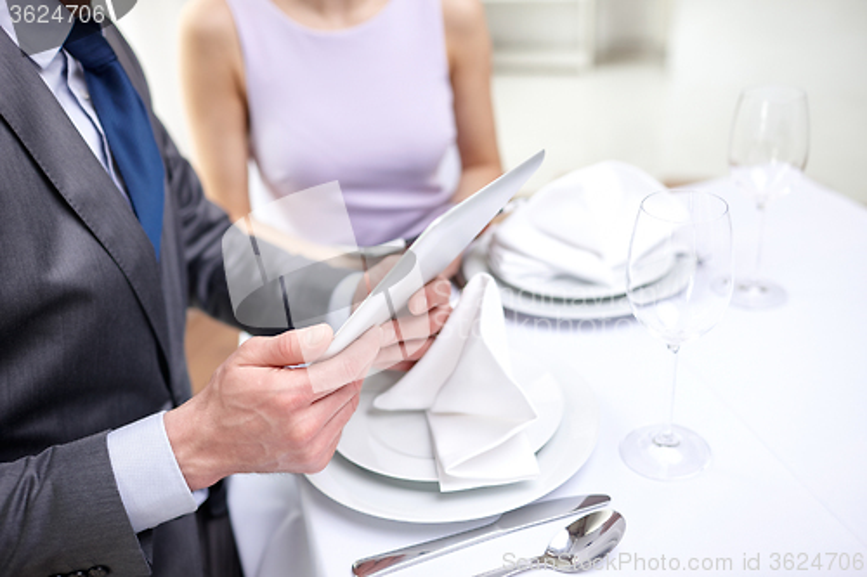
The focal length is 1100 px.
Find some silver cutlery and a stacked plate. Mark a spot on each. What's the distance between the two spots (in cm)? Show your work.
Silver cutlery: pixel (477, 534), depth: about 86.4 cm
Stacked plate: pixel (408, 458), depth: about 92.1 cm
Offset in the image plane: about 7.6 cm
Depth offset = 92.1 - 86.4 = 5.7 cm
Straight-line distance = sqrt(offset in the image plane^2 + depth offset^2) = sqrt(7.6^2 + 5.7^2) = 9.5 cm
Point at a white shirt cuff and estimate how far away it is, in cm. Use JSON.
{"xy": [148, 473], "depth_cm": 91.5}
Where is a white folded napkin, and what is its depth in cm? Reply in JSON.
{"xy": [470, 397], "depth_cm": 94.2}
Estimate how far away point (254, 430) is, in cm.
88.1
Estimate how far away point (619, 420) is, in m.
0.99
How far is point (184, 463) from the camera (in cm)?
92.3
